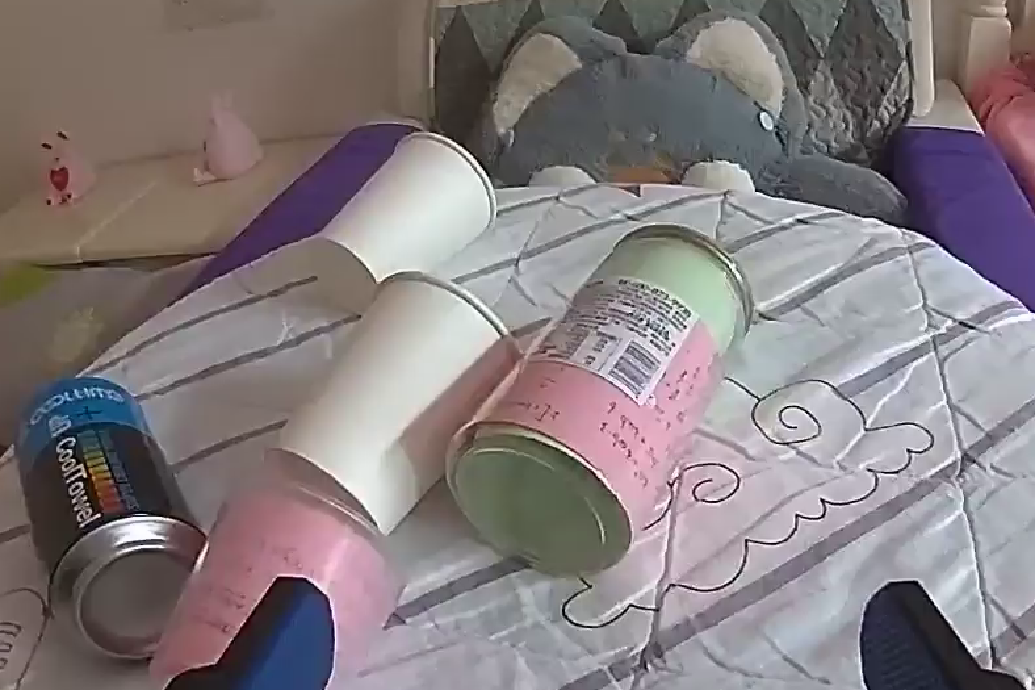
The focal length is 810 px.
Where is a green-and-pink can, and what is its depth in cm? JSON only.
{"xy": [568, 461], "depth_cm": 23.9}
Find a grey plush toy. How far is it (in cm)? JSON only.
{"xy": [707, 111], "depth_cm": 92.0}
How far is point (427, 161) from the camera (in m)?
0.420
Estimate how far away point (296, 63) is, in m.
1.326
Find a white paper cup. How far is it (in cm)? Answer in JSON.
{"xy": [428, 200], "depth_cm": 41.3}
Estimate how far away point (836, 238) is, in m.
0.435
